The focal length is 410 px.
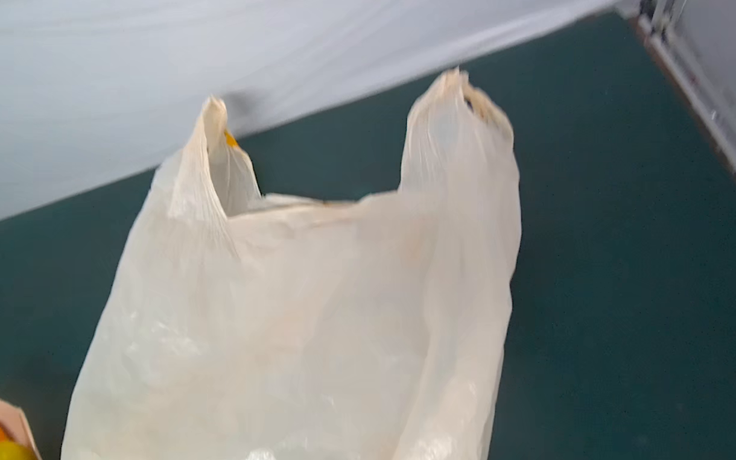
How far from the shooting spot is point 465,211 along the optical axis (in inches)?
13.83

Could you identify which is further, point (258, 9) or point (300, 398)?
point (258, 9)

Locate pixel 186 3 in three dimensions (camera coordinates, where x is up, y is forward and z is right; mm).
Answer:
(224, 436, -196)

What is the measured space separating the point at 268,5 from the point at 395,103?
7.06 inches

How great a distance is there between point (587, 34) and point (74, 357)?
692mm

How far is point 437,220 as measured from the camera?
37.8 cm

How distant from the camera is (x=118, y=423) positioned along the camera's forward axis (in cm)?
30.4

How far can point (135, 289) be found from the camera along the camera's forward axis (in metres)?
0.378

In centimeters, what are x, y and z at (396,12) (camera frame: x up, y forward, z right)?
(22.6, 48.7, 2.8)

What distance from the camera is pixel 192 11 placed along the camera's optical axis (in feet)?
1.454

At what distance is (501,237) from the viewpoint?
334 mm

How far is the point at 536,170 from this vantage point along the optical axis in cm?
43.1

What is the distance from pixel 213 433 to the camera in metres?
0.292

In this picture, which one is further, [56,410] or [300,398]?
[56,410]

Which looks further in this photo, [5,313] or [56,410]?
[5,313]

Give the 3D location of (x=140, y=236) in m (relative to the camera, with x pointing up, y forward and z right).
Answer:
(-0.006, 0.411, -0.245)

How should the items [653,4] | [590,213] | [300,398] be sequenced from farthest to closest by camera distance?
[653,4], [590,213], [300,398]

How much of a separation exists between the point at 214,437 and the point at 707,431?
0.350 m

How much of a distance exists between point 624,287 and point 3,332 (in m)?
0.716

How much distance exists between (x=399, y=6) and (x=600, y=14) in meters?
0.230

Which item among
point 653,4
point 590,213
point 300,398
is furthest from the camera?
point 653,4

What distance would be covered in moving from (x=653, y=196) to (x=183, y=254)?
442 mm

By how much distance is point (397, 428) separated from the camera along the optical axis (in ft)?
0.969
